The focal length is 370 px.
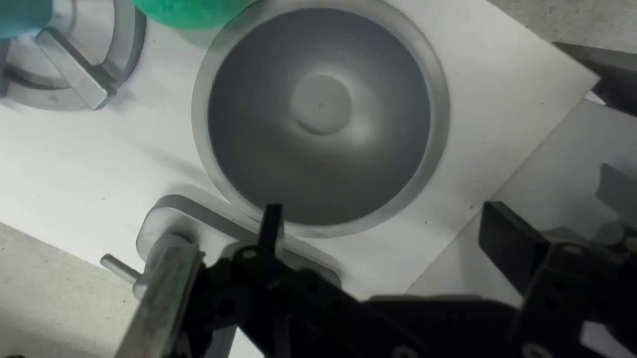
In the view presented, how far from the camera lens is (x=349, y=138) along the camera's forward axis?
254mm

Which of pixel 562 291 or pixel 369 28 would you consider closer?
pixel 562 291

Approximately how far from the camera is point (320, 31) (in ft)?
0.752

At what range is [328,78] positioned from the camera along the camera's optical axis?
0.791ft

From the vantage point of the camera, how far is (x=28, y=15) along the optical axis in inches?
7.82

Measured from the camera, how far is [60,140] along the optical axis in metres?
0.261

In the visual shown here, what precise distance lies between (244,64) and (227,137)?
49 millimetres

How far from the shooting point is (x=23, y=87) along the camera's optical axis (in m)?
0.238

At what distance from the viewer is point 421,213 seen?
265 mm

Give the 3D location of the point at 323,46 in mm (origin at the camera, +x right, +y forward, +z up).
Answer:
(2, 233, 86)

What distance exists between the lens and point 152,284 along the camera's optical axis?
0.101 m

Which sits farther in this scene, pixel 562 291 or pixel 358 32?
pixel 358 32

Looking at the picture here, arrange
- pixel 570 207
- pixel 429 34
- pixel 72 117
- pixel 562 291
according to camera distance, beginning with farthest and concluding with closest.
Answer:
pixel 72 117
pixel 429 34
pixel 570 207
pixel 562 291

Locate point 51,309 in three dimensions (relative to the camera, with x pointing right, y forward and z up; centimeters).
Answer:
(-90.5, 123.0, -43.3)

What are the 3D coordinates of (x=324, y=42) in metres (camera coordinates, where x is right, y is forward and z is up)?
(0.003, 0.232, 0.088)

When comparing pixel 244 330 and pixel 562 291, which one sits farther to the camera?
pixel 244 330

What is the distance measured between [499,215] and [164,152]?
0.713ft

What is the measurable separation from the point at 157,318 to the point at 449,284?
0.202m

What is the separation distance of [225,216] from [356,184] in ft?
0.331

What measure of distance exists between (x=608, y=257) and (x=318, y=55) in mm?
184

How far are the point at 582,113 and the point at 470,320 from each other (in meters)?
0.186

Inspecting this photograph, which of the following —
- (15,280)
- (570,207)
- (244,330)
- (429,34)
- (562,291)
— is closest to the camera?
(562,291)

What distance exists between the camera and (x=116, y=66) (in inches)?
8.96
